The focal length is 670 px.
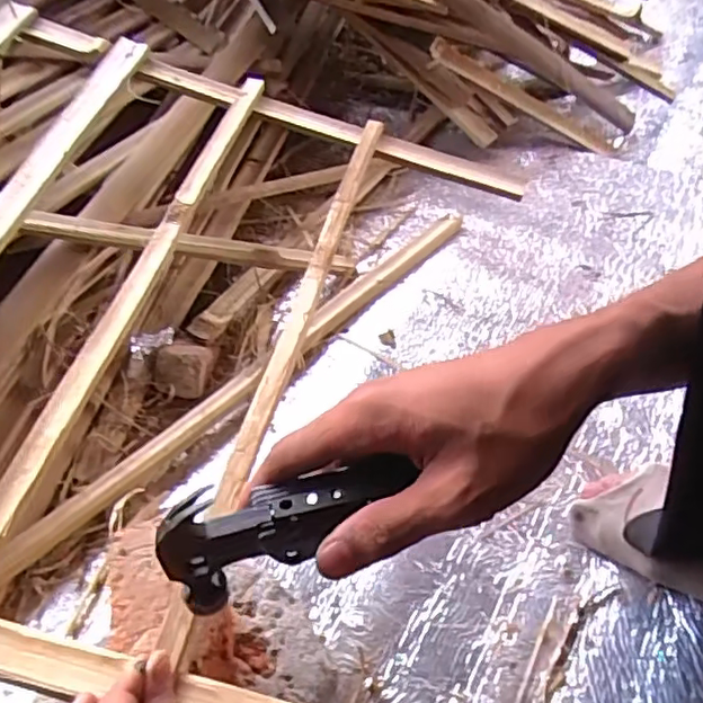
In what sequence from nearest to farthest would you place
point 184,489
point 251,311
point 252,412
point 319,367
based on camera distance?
point 252,412
point 184,489
point 319,367
point 251,311

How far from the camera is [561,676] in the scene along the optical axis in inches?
18.42

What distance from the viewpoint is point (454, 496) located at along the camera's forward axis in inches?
10.09

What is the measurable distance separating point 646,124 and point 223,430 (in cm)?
62.1

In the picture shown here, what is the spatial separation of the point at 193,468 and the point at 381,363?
19.2cm

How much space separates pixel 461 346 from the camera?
626 millimetres

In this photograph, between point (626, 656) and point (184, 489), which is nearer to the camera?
point (626, 656)

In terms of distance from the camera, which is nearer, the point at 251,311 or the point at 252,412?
the point at 252,412

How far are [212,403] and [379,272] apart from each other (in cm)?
21.4

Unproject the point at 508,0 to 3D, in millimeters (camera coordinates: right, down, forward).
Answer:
(180, -402, 770)

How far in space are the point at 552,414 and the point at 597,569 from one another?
0.302 m

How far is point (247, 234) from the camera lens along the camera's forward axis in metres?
0.772

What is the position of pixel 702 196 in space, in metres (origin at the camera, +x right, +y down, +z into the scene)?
(0.372, -0.164, 0.713)

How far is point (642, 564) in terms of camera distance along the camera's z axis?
48.9 centimetres

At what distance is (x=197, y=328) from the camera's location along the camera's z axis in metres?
0.643

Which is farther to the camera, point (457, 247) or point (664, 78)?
point (664, 78)

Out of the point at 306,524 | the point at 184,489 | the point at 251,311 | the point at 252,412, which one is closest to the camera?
the point at 306,524

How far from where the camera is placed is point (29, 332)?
586mm

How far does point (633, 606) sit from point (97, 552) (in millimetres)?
413

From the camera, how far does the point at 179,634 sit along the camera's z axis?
1.147 ft

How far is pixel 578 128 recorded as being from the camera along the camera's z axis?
81.3cm

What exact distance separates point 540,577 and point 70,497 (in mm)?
379

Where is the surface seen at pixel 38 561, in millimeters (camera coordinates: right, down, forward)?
(-246, 165, 529)
